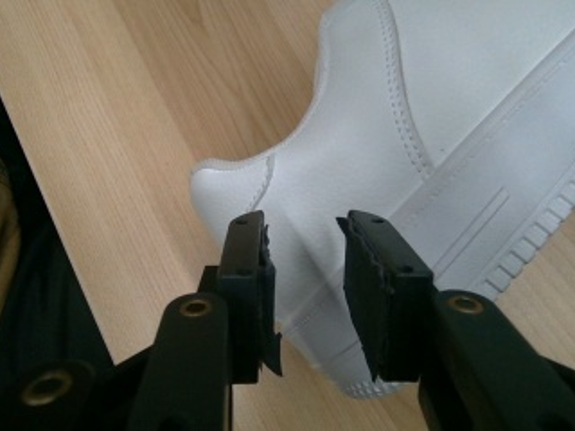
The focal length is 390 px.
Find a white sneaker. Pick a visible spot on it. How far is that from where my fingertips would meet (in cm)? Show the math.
Where the fingertips would meet: pixel (303, 238), depth ≈ 11.2 cm
White sneaker: pixel (484, 105), depth ≈ 11.2 cm
Forward = object depth − fingertip depth = 11.2 − 11.2 = 0.0 cm
Right of the fingertips ≈ 5.2 cm
Down from the fingertips ≈ -3.8 cm
Total distance = √(forward² + right² + down²) = √(0.0² + 5.2² + (-3.8)²) = 6.4 cm
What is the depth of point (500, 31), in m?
0.12
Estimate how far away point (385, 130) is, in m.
0.12
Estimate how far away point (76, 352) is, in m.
0.27
